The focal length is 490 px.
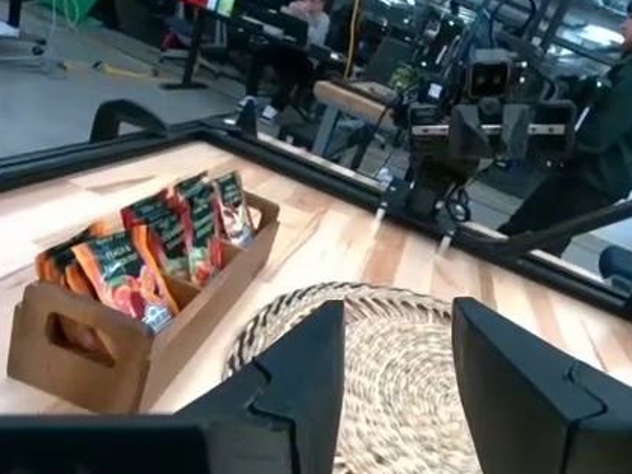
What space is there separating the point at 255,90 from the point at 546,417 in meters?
4.12

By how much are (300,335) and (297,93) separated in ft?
12.58

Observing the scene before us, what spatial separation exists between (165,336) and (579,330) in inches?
20.55

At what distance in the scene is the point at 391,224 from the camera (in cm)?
71.5

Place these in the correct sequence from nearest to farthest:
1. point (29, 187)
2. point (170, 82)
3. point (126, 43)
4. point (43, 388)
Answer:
point (43, 388) < point (29, 187) < point (170, 82) < point (126, 43)

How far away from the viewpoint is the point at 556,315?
0.61 meters

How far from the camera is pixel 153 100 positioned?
3768 millimetres

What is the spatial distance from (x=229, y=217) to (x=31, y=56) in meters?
4.15

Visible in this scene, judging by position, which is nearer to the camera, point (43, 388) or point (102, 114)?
point (43, 388)

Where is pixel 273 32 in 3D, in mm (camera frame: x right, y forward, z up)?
(-312, 3724, 1537)

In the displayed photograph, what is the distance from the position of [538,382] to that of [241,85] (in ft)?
15.75

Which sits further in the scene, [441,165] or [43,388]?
[441,165]

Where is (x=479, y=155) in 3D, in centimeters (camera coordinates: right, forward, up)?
(17.7, 51.8, 8.8)

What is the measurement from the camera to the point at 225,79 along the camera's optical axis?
4.60 meters

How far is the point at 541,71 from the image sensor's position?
0.56m

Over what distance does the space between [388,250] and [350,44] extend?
3.22 meters

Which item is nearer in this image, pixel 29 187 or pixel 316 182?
pixel 29 187

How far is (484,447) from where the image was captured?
3.36 inches

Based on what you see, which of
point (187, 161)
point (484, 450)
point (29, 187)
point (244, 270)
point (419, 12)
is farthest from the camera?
point (419, 12)

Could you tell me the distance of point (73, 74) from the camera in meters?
3.78

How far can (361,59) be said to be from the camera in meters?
3.52

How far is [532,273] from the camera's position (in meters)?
0.71

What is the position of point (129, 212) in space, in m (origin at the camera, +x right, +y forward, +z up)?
(-0.128, 0.351, 0.017)
